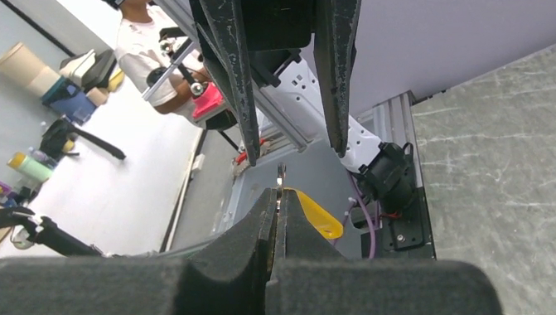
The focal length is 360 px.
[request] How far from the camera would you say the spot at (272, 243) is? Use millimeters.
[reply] It's roughly 90mm from the lens.
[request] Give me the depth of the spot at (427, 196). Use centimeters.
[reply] 63.3cm from the camera.
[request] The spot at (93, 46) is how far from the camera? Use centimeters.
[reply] I'd say 299.2cm.
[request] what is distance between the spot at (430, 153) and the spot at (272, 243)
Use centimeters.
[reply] Estimated: 67.2cm.
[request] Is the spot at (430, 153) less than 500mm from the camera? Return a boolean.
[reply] false
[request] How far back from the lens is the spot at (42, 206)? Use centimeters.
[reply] Somewhere near 221.8cm.
